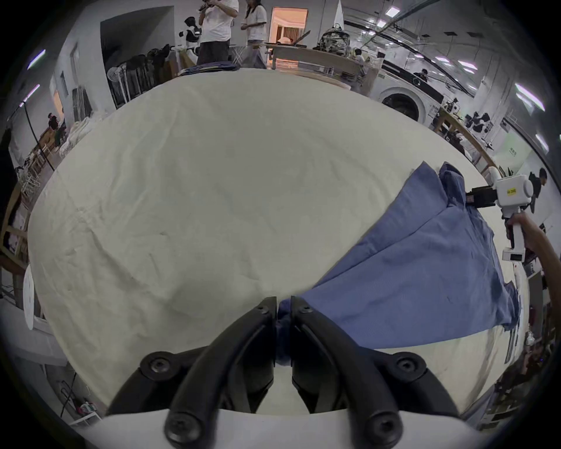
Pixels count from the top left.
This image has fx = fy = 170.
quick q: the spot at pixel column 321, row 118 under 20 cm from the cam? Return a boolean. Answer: False
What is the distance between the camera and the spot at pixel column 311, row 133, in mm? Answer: 259 mm.
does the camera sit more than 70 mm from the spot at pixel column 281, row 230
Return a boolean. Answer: True
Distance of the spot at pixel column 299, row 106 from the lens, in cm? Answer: 32.3 cm.
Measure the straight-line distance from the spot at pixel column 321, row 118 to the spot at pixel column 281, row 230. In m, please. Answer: 0.286 m.
